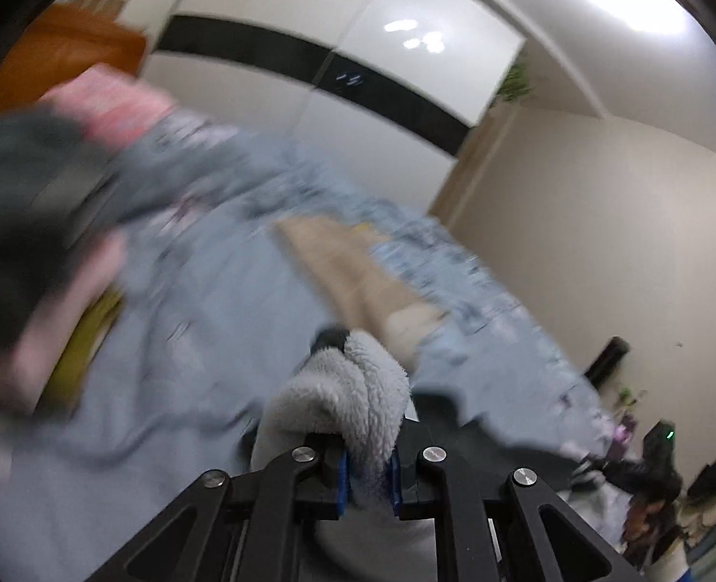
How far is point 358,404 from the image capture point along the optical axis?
8.0 cm

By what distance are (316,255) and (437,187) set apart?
1.593 meters

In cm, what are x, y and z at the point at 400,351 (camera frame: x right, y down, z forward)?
(6.5, 9.2, 44.4)

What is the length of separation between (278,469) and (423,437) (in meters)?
0.045

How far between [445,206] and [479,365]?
346.7 cm

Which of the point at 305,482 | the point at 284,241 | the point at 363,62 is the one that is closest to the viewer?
the point at 305,482

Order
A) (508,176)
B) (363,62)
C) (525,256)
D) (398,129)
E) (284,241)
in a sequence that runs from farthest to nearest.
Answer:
(508,176) → (525,256) → (398,129) → (363,62) → (284,241)

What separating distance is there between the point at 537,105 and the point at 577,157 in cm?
98.8

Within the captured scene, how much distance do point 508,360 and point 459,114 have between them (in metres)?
1.715

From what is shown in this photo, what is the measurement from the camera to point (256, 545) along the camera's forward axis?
39 millimetres

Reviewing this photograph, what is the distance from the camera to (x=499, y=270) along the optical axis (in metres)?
2.713

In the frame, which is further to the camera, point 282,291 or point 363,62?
point 363,62

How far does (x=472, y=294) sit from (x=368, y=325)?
1.609 feet

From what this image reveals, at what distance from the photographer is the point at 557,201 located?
2191mm

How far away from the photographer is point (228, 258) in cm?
50.1

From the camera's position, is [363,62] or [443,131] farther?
[443,131]

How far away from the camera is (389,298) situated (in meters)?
0.606

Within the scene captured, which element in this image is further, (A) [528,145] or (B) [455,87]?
(A) [528,145]

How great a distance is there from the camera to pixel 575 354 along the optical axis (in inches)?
68.24

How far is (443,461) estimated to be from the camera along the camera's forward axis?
0.068 meters

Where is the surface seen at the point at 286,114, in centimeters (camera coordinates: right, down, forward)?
(-41.7, -103.5, 147.7)

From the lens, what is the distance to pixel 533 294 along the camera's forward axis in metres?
2.262

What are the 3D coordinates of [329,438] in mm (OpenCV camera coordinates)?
(-8, 43, 80)
